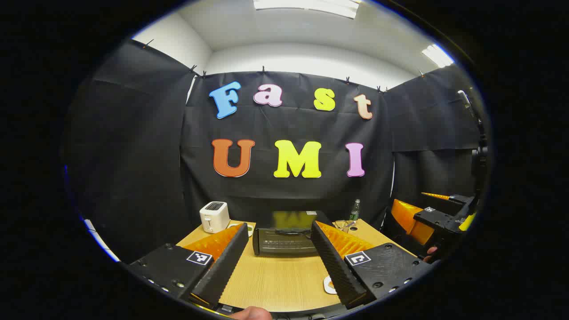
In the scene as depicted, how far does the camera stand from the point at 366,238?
0.570 metres

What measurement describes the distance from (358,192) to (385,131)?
640 mm

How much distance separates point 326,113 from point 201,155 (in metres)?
0.979

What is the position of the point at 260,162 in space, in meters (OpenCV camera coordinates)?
(-0.151, -0.013, 0.937)

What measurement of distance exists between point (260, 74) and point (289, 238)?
1.299 meters

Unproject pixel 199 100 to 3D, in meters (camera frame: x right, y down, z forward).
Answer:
(-0.655, -0.565, 0.867)

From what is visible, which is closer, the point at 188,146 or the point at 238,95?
the point at 188,146

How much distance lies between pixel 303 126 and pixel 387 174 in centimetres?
81.8

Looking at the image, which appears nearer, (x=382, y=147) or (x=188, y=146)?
(x=188, y=146)

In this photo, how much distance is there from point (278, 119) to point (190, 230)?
1.160 meters

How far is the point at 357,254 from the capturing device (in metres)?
0.062

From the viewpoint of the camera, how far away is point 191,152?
2.772 feet

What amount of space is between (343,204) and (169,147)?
1293 millimetres

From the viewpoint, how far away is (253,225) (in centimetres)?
79.7

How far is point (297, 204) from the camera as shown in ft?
3.028

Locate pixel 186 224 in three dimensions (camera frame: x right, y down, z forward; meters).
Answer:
(-0.716, 0.511, 0.776)

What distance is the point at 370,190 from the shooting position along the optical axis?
0.942 meters

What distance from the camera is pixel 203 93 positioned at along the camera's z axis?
877 mm

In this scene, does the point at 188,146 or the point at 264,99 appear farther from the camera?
the point at 264,99

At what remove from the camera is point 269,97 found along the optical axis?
0.959 metres

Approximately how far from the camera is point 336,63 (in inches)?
39.14
